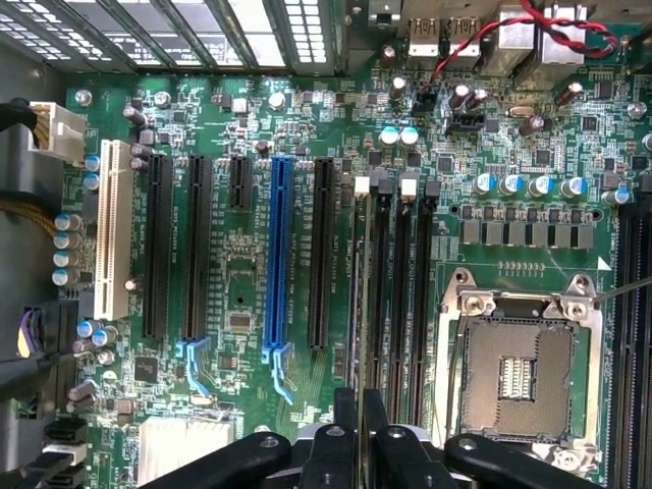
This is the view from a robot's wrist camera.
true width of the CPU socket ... 4.9 cm.
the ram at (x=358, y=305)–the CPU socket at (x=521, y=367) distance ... 8.3 cm.
